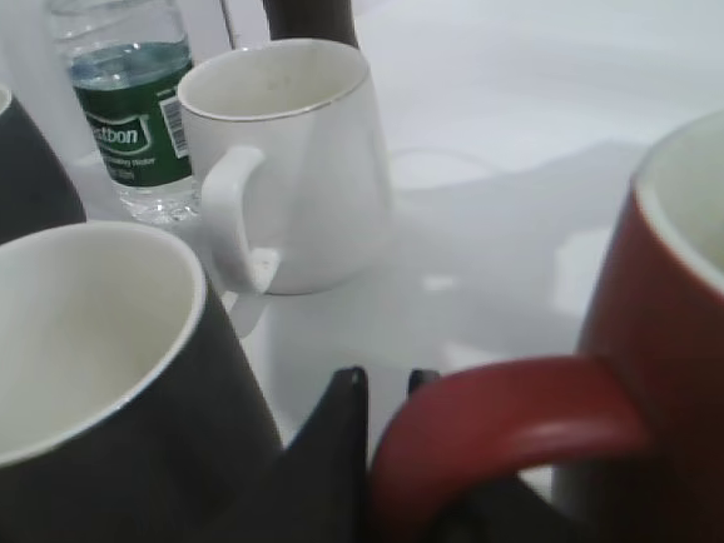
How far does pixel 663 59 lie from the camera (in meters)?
0.433

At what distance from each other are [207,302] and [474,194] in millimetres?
205

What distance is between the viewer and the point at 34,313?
0.181m

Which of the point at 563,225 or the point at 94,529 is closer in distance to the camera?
the point at 94,529

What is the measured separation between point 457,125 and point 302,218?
0.175 meters

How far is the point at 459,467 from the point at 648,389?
0.074 feet

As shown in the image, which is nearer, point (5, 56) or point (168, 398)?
point (168, 398)

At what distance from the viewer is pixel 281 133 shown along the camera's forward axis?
0.750ft

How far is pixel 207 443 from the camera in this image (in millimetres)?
152

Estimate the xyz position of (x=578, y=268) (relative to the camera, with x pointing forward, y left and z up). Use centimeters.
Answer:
(27.2, -9.6, 0.1)

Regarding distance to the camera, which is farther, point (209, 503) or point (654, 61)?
point (654, 61)

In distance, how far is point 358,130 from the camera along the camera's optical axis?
24.8 centimetres

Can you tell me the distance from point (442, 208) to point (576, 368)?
25.1 cm

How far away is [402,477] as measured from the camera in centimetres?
7.3

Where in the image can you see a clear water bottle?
[125, 94]

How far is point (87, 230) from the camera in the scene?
0.178 metres

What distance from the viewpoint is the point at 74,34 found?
28.0 cm

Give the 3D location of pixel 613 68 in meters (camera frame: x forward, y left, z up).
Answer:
(0.430, -0.177, 0.144)
